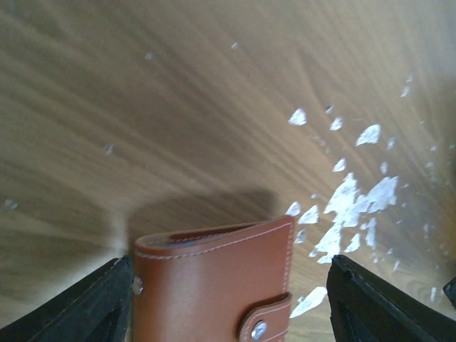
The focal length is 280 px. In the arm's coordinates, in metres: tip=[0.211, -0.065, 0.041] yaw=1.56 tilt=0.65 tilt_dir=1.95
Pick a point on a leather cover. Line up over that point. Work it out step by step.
Leather cover: pixel (214, 281)
Spot straight below the gripper: (205, 256)
Offset right in the image ≈ 0.004 m
Offset up in the image ≈ -0.013 m
Image right, in the arm's axes = (cos(yaw), sin(yaw)) = (cos(1.56), sin(1.56)) = (0.011, 1.000)
Image up, in the arm's axes = (-sin(yaw), cos(yaw)) = (-1.000, 0.011)
Move = offset right * image right + offset up * image up = 0.004 * (0.011, 1.000) + (-0.013) * (-1.000, 0.011) = (0.013, 0.004) m
Target = tip + move = (0.211, -0.065) + (0.013, 0.004) = (0.224, -0.061) m
Length of the move = sqrt(0.013^2 + 0.004^2) = 0.014 m
Lined up before the move (within 0.02 m)? 0.014 < 0.02, so yes
